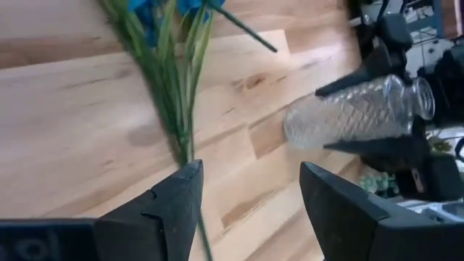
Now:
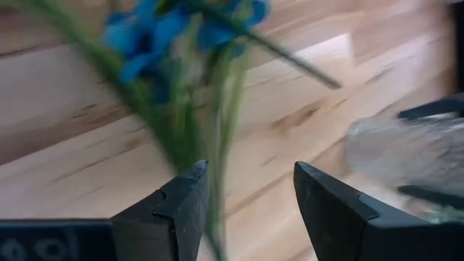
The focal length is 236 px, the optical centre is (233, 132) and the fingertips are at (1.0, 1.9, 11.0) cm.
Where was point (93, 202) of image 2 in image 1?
[90, 113]
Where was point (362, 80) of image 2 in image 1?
[296, 65]
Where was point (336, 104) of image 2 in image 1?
[278, 79]
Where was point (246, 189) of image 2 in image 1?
[211, 130]
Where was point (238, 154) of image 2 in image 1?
[204, 99]
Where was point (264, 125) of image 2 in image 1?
[225, 81]
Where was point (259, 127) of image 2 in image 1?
[221, 83]
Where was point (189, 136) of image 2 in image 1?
[169, 74]
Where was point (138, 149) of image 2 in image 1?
[129, 78]
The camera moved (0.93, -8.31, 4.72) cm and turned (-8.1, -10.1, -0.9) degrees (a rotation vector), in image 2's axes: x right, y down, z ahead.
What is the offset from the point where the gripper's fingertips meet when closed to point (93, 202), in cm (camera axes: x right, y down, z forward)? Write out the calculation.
Same point in image 1: (90, 113)
Lens distortion: small
Without the rotation = (90, 113) rotated by (8.1, 10.1, 0.9) degrees = (140, 80)
Shift in y = 80 − 202 = -122 px
Pixels from centre = 80 − 132 = -52 px
Depth = (focal length × move down − pixels from centre × move ahead) / shift = (236 × (-8.31) − (-52) × 4.72) / (-122) = (-1961.16 − (-245.44)) / (-122) = -1715.72 / (-122) = 14.1 cm
Right of the camera ≈ -8.5 cm
Down from the camera ≈ 4.3 cm
Offset = (right, down, depth) − fingertips = (-8.5, 4.3, 14.1) − (1.0, 1.9, 11.0) = (-9.5, 2.4, 3.1) cm
Between the fingers? no
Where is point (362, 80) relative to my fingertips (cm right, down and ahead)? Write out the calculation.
Same point in image 1: (296, 65)
Lens distortion: small
Without the rotation = (296, 65) rotated by (8.1, 10.1, 0.9) degrees = (350, 22)
Shift in y = 22 − 80 = -58 px
Pixels from centre = 22 − 132 = -110 px
Depth = (focal length × move down − pixels from centre × move ahead) / shift = (236 × (-8.31) − (-110) × 4.72) / (-58) = (-1961.16 − (-519.2)) / (-58) = -1441.96 / (-58) = 24.9 cm
Right of the camera = (x − centre x) × depth / focal length = (362 − 233) × 24.9 / 236 = 13.6 cm
Down from the camera = (y − centre y) × depth / focal length = (80 − 132) × 24.9 / 236 = -5.5 cm
Offset = (right, down, depth) − fingertips = (13.6, -5.5, 24.9) − (1.0, 1.9, 11.0) = (12.6, -7.4, 13.9) cm
Between the fingers? no
